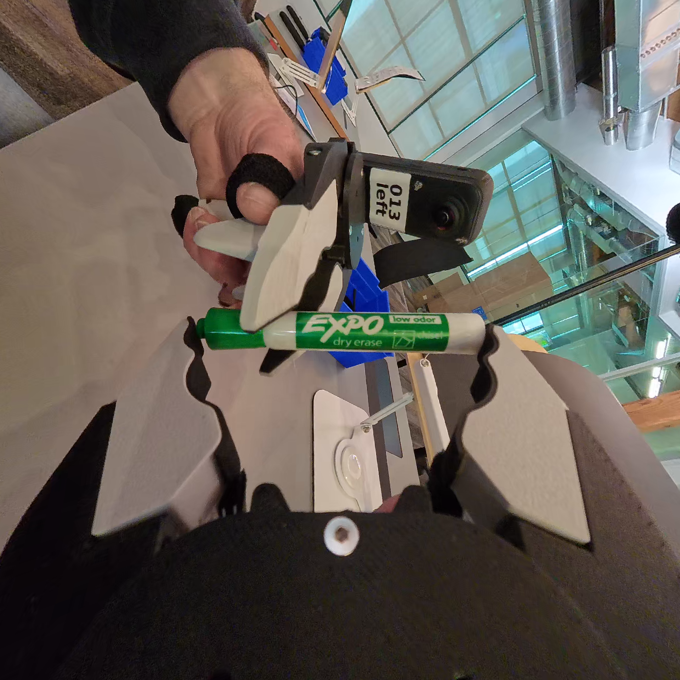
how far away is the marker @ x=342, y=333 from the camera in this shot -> 11.8 centimetres
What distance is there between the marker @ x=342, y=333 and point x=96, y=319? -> 25.6 centimetres
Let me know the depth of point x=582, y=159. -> 333.8 centimetres
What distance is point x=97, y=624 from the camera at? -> 4.0 centimetres
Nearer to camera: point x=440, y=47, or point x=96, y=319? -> point x=96, y=319
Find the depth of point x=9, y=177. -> 24.4 centimetres
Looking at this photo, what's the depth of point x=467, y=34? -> 373.6 centimetres
